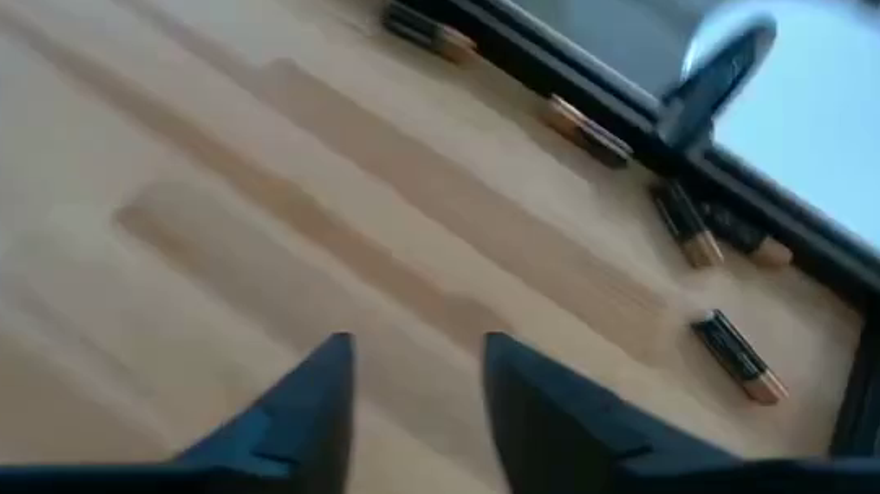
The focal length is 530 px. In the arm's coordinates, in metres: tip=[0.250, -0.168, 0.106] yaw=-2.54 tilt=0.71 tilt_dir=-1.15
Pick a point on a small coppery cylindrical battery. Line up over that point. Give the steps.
Small coppery cylindrical battery: pixel (714, 329)
Where the gripper would land: (357, 399)
Offset right in the image: about 0.171 m
Offset up in the image: about 0.035 m
Image right, in the arm's axes = (cos(yaw), sin(yaw)) = (cos(-2.54), sin(-2.54)) = (-0.824, -0.566)
Image up, in the arm's axes = (-sin(yaw), cos(yaw)) = (0.566, -0.824)
Move = offset right * image right + offset up * image up = 0.171 * (-0.824, -0.566) + 0.035 * (0.566, -0.824) = (-0.121, -0.126) m
New position = tip + move = (0.250, -0.168) + (-0.121, -0.126) = (0.129, -0.294) m
Distance to move = sqrt((-0.121)^2 + (-0.126)^2) = 0.175 m
Already lined up (within 0.02 m)? 0.175 >= 0.02, so no
